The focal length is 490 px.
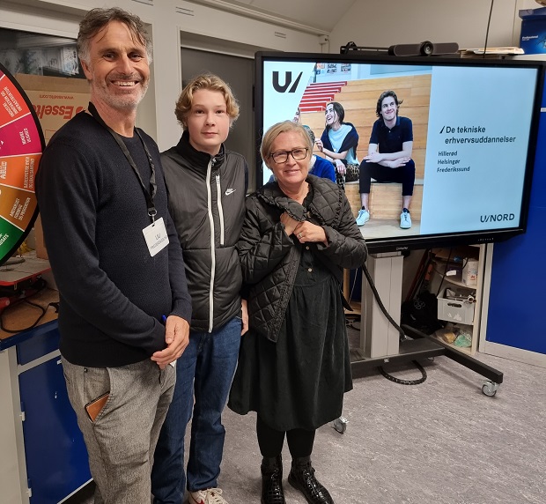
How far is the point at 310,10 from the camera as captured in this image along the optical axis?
11.4 ft

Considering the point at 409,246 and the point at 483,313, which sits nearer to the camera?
the point at 409,246

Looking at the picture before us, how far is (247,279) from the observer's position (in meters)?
1.59

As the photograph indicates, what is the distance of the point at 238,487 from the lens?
1.97 metres

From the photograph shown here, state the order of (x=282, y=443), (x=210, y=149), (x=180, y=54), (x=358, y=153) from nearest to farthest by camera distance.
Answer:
(x=210, y=149), (x=282, y=443), (x=358, y=153), (x=180, y=54)

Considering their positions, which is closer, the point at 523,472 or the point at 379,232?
the point at 523,472

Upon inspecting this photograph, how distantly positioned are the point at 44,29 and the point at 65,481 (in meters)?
2.00

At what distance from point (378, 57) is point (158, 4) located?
1.23 meters

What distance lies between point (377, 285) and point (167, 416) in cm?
153

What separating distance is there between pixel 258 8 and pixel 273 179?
1.84 metres

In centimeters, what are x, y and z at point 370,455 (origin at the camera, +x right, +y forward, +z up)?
(43, 217, -91)

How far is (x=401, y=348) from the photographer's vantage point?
293 centimetres

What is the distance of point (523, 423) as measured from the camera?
2.42 meters

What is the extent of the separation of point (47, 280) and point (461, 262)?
8.15 ft

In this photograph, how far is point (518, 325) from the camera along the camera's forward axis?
10.0ft

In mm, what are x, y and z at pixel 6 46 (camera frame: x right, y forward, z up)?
(-1225, 2238, 945)

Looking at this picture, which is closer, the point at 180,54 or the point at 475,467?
the point at 475,467

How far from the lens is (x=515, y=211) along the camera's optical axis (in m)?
2.85

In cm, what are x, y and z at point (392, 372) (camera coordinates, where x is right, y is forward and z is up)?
(72, 293, -72)

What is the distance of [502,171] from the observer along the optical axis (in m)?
2.74

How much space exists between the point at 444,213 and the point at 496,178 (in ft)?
1.29

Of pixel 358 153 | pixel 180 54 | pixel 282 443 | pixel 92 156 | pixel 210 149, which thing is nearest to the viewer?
pixel 92 156

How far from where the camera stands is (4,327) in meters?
1.47
